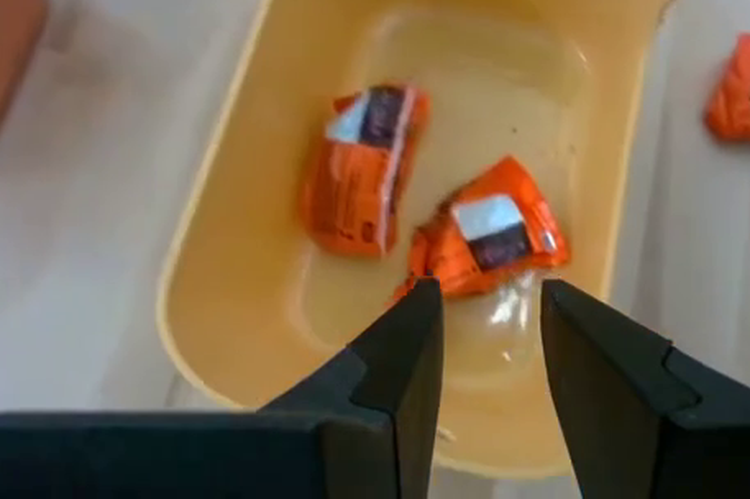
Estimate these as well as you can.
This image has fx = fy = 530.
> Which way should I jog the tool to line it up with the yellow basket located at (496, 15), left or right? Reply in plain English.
Should be right.
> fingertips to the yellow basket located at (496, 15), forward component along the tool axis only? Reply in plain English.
Roughly 17.8 centimeters ahead of the tips.
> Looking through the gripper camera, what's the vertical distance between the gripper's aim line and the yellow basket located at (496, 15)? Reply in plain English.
5.5 centimeters up relative to the gripper axis.
